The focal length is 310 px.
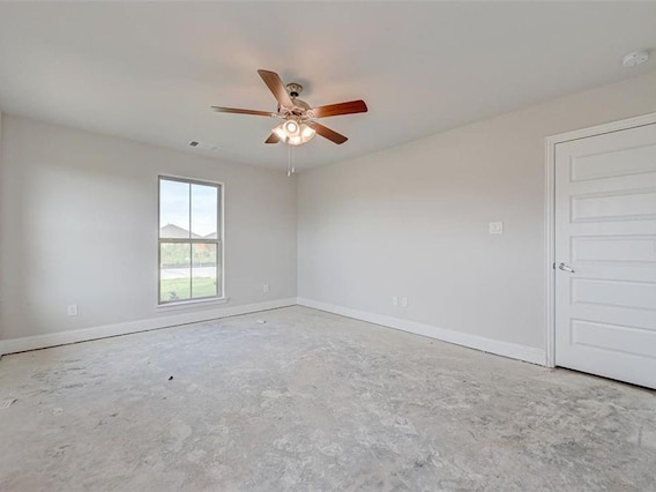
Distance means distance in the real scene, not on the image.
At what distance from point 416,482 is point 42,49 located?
3.61 metres

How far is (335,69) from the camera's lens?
7.98 ft

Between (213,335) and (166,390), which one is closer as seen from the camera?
(166,390)

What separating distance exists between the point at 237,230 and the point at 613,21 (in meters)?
4.84

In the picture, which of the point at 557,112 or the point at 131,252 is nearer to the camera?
the point at 557,112

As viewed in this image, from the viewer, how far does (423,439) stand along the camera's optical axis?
1822 millimetres

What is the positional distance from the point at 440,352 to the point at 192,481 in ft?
8.41

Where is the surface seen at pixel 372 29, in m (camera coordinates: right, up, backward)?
(0.29, 1.39, -1.99)

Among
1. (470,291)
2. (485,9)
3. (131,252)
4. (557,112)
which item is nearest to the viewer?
(485,9)

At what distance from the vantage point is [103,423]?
2073 mm

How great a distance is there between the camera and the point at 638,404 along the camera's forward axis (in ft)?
7.07

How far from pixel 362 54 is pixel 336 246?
10.9ft

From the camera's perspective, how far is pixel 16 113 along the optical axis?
345 centimetres

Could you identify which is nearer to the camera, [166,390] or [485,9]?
[485,9]

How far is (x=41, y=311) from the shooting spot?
11.9 ft

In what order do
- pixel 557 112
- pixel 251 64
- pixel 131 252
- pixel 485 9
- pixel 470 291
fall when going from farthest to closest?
pixel 131 252 → pixel 470 291 → pixel 557 112 → pixel 251 64 → pixel 485 9

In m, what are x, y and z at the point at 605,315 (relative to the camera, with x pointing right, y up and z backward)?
(2.40, -0.60, -2.58)

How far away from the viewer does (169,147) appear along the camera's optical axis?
14.6ft

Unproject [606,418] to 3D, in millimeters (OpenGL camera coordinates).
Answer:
(1863, -1151, -1995)

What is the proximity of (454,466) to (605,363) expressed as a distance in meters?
1.99

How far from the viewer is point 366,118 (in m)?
3.35

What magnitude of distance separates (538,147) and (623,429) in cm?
238

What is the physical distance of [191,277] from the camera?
4.83m
